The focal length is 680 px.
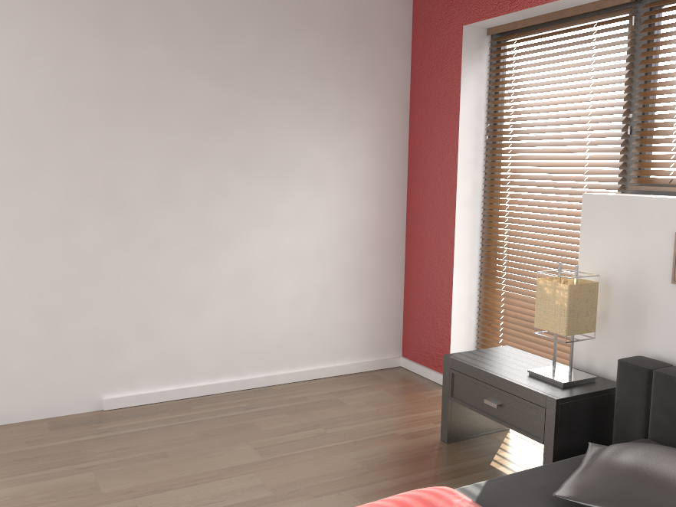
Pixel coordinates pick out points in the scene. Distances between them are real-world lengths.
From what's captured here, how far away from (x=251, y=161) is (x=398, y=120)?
3.37 ft

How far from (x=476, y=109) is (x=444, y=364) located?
5.13 ft

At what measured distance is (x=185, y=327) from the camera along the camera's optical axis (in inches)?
148

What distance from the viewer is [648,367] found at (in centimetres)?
256

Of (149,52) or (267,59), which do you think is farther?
(267,59)

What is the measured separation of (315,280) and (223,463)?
1421 millimetres

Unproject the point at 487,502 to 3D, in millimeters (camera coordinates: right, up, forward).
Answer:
(447, -742, 2032)

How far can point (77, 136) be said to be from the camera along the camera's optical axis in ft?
11.1

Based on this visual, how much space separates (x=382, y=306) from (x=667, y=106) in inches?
81.8

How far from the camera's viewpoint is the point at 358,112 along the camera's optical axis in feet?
13.5

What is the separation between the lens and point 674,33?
289 centimetres

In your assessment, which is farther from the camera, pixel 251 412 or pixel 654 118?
pixel 251 412

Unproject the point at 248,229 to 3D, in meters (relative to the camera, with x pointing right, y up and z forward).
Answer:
(-0.51, 0.14, 3.87)

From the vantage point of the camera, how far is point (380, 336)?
14.4 ft

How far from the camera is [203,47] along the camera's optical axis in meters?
3.62

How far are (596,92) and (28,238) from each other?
2839 mm

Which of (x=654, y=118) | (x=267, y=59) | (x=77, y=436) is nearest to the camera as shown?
(x=654, y=118)

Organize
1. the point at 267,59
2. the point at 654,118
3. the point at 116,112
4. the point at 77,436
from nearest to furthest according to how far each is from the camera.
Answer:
the point at 654,118
the point at 77,436
the point at 116,112
the point at 267,59

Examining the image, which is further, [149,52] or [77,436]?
[149,52]

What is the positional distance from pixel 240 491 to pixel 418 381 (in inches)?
67.6

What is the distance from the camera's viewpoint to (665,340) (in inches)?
106

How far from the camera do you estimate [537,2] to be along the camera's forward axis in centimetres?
333

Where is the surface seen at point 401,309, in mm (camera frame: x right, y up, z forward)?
(420, -364, 4458)
